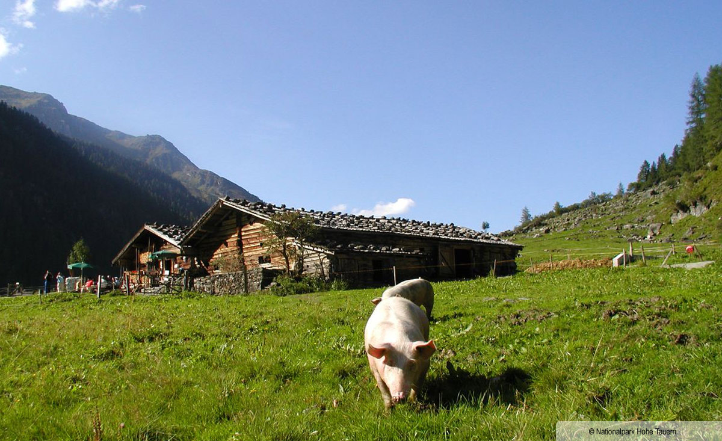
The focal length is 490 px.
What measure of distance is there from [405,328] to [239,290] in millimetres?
20775

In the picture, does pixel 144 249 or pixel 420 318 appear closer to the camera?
pixel 420 318

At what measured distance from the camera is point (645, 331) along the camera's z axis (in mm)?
8062

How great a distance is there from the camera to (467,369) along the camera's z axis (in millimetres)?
7289

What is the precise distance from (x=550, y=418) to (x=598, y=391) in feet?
3.13

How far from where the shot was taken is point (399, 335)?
6.23 metres

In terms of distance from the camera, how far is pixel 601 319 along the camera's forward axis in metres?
9.54

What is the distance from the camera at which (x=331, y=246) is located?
27.2 meters

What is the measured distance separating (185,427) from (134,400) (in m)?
1.28

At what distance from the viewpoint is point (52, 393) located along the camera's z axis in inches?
283

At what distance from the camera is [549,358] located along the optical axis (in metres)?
7.20

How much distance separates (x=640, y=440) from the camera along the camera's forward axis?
14.8 ft

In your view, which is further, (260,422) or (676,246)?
(676,246)

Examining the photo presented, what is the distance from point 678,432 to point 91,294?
31.6 metres

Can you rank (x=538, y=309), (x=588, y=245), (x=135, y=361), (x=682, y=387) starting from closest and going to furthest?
1. (x=682, y=387)
2. (x=135, y=361)
3. (x=538, y=309)
4. (x=588, y=245)

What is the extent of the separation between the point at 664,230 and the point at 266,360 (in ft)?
284

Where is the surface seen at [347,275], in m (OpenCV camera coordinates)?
(-0.75, 3.03, 26.88)

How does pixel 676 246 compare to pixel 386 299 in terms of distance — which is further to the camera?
pixel 676 246

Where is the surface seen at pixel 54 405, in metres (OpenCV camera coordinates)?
(-4.31, 2.60, 6.83)

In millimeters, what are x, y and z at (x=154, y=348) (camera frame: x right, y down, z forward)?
(-4314, 2683, 10156)

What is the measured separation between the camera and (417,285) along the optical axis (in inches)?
431

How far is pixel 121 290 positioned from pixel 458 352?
28901mm

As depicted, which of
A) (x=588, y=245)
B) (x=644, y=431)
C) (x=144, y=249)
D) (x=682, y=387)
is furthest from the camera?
(x=588, y=245)
